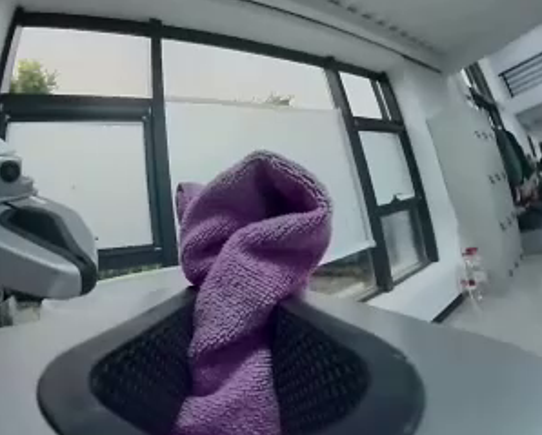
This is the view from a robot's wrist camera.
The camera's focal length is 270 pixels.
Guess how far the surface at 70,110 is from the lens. 115.2 centimetres
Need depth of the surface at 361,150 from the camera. 232.6 centimetres
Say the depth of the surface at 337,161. 224.3 centimetres
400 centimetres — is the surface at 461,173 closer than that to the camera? yes
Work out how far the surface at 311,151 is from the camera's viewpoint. 211.0 centimetres
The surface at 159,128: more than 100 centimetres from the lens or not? yes
